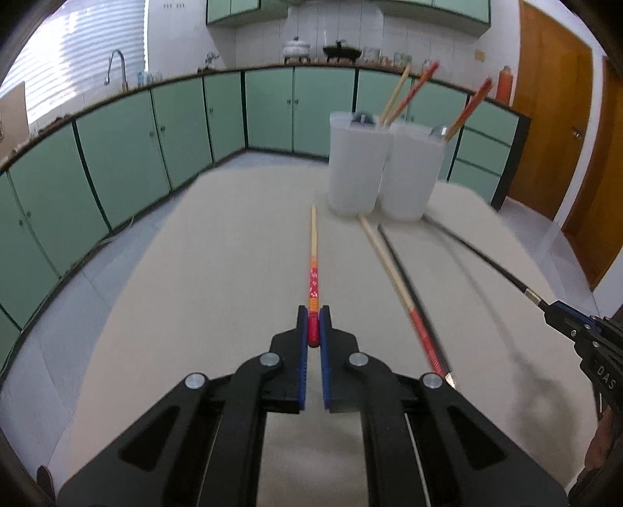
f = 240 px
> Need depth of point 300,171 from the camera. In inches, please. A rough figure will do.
Depth: 16 in.
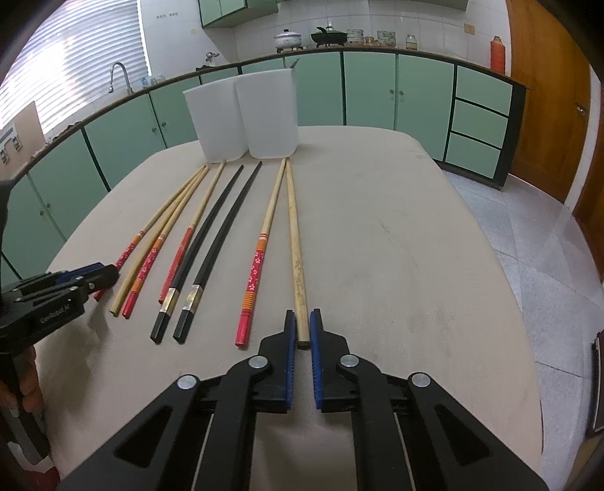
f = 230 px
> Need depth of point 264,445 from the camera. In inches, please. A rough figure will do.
Depth: 3 in.
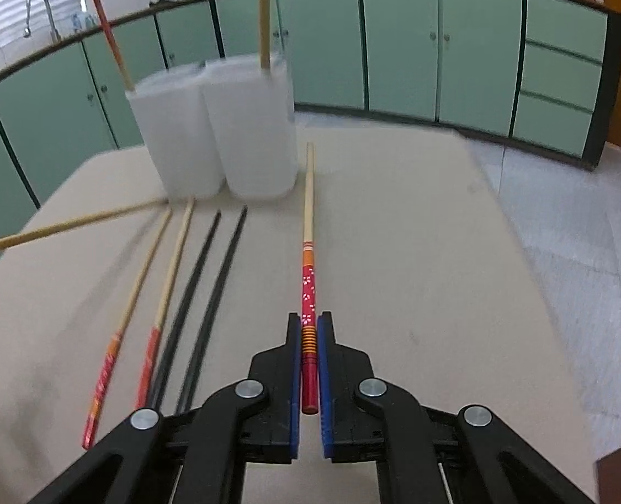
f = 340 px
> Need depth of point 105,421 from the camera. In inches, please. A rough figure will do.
Depth: 6 in.
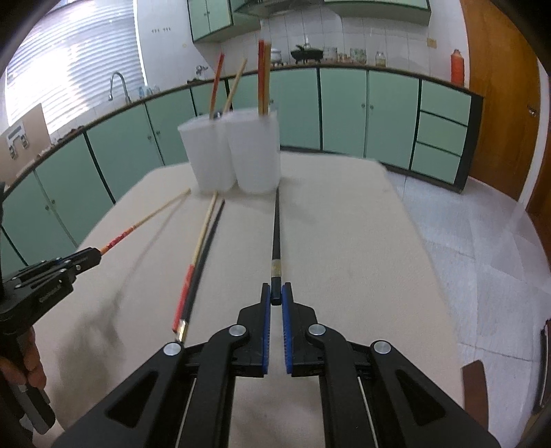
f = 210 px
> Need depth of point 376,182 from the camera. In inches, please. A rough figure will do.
Depth: 13 in.
